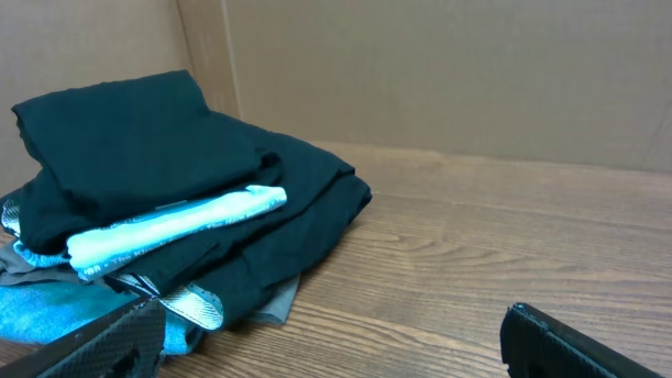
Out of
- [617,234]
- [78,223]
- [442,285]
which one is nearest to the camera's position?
[78,223]

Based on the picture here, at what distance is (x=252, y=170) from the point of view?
32.3 cm

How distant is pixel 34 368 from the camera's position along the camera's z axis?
5.7 centimetres

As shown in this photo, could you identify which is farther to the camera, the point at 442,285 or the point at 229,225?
the point at 442,285

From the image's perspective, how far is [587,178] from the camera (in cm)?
50.6

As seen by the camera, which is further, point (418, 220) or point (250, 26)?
point (250, 26)

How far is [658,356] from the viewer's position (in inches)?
10.43

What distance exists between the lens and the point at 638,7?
1.448 ft

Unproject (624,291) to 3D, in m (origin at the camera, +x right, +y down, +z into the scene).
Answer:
(0.262, 0.093, 0.321)

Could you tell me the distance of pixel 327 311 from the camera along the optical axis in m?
0.315

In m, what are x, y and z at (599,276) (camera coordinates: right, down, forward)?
(0.253, 0.084, 0.338)

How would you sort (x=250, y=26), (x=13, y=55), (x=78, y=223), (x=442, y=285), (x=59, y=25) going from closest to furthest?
(x=78, y=223), (x=442, y=285), (x=13, y=55), (x=59, y=25), (x=250, y=26)

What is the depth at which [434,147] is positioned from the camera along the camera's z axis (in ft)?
1.992

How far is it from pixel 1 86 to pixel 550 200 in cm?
70.9

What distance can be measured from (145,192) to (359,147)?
418 mm

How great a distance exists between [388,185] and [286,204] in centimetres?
22.2

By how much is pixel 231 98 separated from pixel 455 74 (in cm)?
41.2

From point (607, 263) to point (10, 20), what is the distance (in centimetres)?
73.6

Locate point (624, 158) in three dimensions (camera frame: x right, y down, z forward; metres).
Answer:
(0.428, -0.045, 0.525)

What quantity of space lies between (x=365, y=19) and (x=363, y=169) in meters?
0.230

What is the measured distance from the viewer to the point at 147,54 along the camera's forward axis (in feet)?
2.028

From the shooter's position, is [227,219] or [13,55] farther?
[13,55]

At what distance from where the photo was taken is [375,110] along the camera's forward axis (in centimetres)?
60.9
